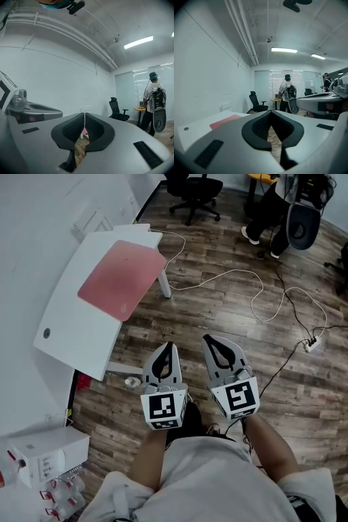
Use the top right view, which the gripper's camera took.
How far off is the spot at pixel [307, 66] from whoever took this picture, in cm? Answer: It's about 255.0 cm away.
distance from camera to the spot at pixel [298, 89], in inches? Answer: 101.5 in, roughly.
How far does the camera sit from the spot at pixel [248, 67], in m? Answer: The camera is 2.786 m from the spot at pixel [248, 67].
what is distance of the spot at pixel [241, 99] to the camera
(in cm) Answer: Depth: 194.6 cm.
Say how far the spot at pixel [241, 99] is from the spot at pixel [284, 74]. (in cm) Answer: My estimate is 259.0 cm.
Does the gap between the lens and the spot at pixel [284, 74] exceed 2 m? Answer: Yes.
